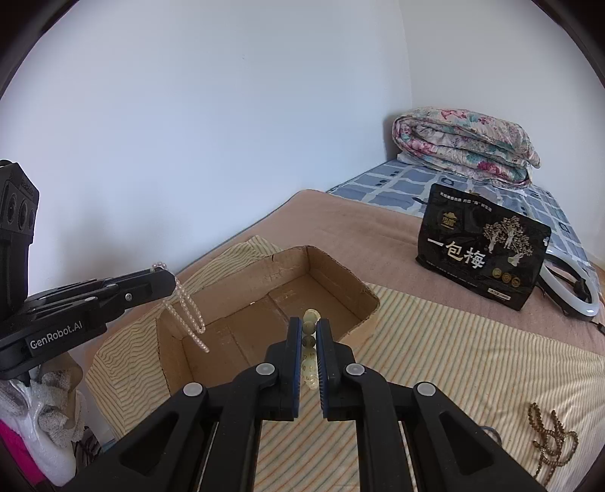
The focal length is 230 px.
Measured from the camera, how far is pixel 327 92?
604 millimetres

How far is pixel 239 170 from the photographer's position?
505mm

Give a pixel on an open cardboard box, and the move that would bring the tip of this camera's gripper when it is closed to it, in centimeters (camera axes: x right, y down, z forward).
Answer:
(340,280), offset (5.0, -1.2, 19.7)

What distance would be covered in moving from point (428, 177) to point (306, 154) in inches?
21.18

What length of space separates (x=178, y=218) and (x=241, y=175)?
0.18 metres

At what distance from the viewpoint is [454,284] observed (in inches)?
13.57

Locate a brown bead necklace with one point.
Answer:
(551, 438)

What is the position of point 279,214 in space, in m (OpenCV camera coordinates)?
(-0.065, -0.126, 0.599)

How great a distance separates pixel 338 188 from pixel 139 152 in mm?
626

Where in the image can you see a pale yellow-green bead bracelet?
[310,321]

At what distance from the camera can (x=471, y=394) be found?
0.19m

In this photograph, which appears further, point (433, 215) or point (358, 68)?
point (358, 68)

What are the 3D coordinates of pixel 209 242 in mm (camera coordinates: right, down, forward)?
(-222, -50, 514)

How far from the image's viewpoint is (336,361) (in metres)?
0.08

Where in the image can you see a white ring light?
[575, 287]

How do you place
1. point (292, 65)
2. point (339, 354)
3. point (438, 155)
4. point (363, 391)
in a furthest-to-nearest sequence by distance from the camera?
point (438, 155) > point (292, 65) > point (339, 354) > point (363, 391)

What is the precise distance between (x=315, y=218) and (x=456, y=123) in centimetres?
80.3

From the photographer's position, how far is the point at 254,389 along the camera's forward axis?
0.07 metres

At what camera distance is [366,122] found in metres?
0.82

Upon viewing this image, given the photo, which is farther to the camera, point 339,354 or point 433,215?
point 433,215

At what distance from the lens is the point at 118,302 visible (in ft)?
0.32
